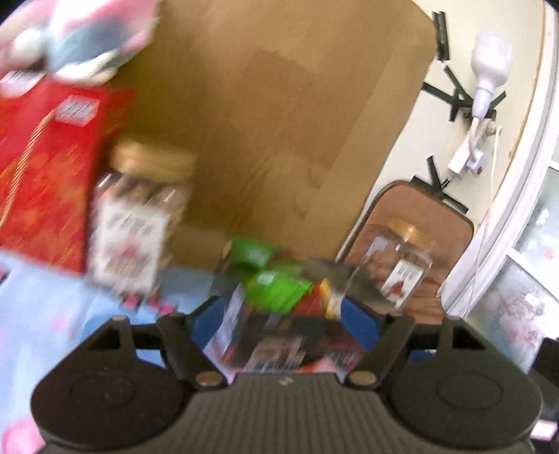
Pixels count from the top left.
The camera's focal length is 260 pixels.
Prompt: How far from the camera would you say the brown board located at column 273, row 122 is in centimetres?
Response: Somewhere near 32.7 centimeters.

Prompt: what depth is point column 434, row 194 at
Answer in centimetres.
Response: Maybe 45.7 centimeters.

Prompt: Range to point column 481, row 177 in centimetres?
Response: Point column 481, row 177 sits about 48.7 centimeters away.

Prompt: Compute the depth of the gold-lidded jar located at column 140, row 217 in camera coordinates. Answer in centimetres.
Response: Roughly 20.3 centimeters.

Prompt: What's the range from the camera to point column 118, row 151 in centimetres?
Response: The depth is 18.2 centimeters.

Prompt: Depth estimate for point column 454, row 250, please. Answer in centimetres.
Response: Maybe 55.0 centimeters.

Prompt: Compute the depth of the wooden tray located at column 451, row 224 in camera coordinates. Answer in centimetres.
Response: Close to 49.8 centimeters.

